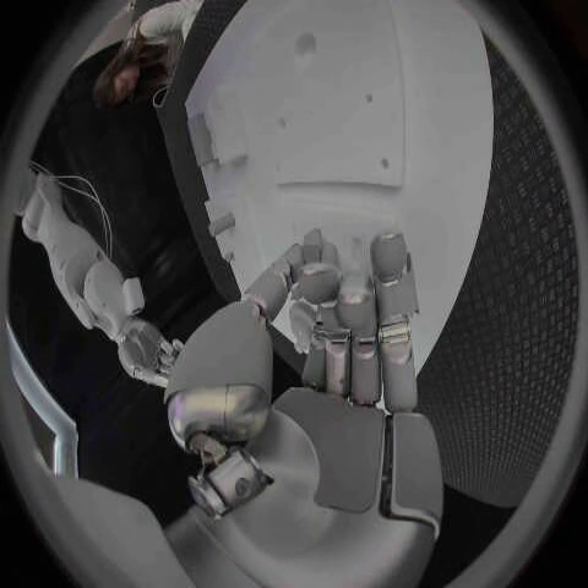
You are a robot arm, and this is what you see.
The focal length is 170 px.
[request] Quick one: depth of the point at column 199, row 218 (m)? Reply in plain English.
[reply] As far as I can tell, the point at column 199, row 218 is 0.418 meters from the camera.
[request] Quick one: depth of the point at column 321, row 168 (m)? Reply in plain English.
[reply] As far as I can tell, the point at column 321, row 168 is 0.104 meters from the camera.
[request] Quick one: depth of the point at column 374, row 183 (m)? Reply in plain English.
[reply] As far as I can tell, the point at column 374, row 183 is 0.086 meters from the camera.
[request] Quick one: depth of the point at column 180, row 450 (m)? Reply in plain English.
[reply] As far as I can tell, the point at column 180, row 450 is 0.537 meters from the camera.
[request] Quick one: depth of the point at column 385, row 206 (m)? Reply in plain English.
[reply] As far as I can tell, the point at column 385, row 206 is 0.094 meters from the camera.
